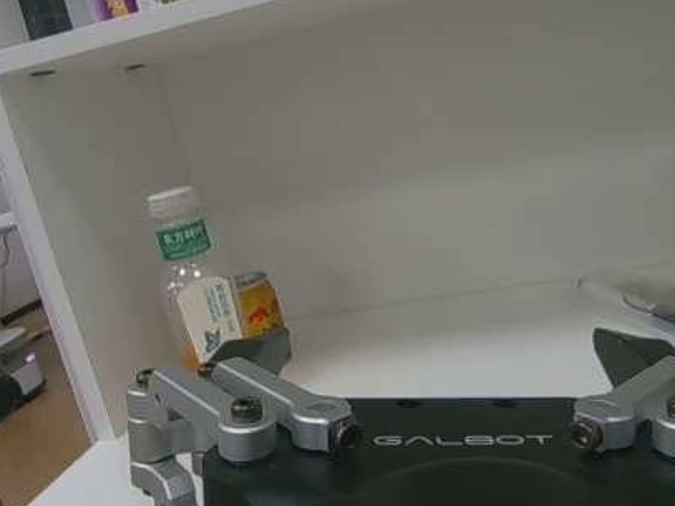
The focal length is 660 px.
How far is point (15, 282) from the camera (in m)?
3.903
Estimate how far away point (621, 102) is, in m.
0.648
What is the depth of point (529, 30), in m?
0.649
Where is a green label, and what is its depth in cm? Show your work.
Location: (183, 241)
Opposite edges: (159, 248), (207, 236)
Size in pixels = √((207 - 159)² + (248 - 236)²) = 49 px
Physical size ≈ 3.9 cm
Depth = focal length · physical size / size in pixels = 660 · 3.9 / 49 = 52.5 cm
